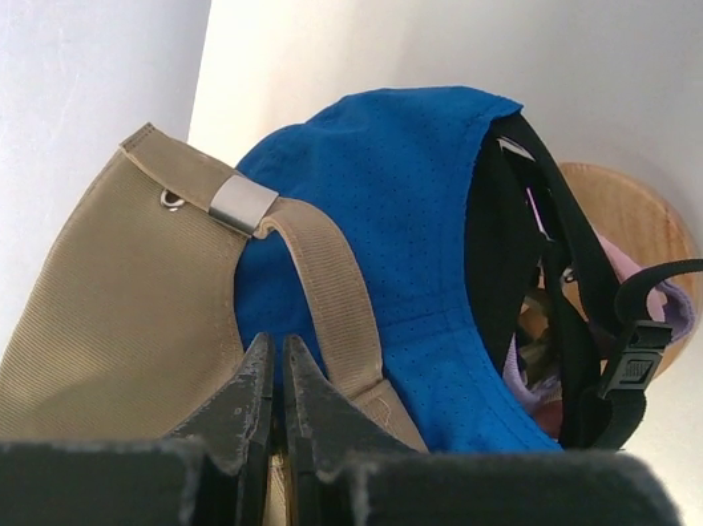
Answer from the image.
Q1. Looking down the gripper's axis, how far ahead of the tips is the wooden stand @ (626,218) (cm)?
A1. 13.9cm

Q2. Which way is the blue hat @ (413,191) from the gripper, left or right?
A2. right

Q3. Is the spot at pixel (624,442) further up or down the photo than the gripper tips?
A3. down

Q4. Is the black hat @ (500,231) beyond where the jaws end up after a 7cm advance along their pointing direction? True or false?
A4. false

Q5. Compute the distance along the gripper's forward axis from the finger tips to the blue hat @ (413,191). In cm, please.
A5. 4.3cm

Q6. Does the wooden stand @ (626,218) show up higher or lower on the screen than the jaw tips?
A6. higher

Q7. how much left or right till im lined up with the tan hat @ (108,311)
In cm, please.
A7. left by 5.4cm

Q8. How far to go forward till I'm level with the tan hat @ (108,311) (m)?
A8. 0.015m

